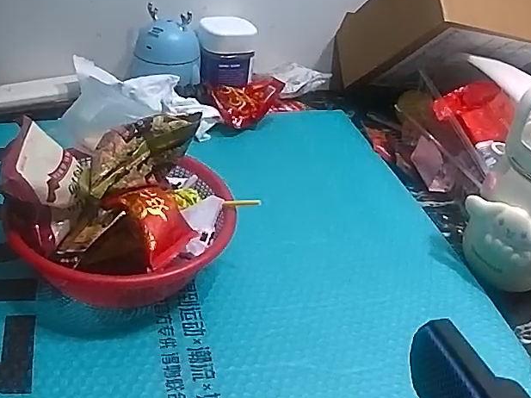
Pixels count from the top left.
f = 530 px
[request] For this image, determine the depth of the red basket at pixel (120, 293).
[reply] The red basket at pixel (120, 293) sits about 35.0 centimeters away.
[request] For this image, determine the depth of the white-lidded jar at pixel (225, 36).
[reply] The white-lidded jar at pixel (225, 36) sits about 63.5 centimeters away.
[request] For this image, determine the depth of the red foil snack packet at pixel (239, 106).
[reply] The red foil snack packet at pixel (239, 106) sits about 61.5 centimeters away.
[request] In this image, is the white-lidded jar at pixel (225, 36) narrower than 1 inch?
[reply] No.
